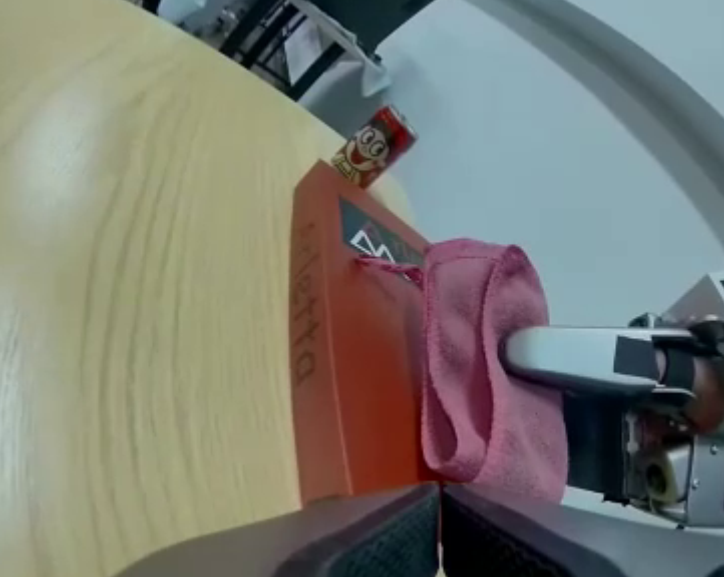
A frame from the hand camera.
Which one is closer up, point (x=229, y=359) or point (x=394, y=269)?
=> point (x=229, y=359)
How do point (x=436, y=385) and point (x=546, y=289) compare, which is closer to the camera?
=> point (x=436, y=385)
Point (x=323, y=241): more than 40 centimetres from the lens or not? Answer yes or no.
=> no
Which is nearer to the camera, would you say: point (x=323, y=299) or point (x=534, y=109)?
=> point (x=323, y=299)
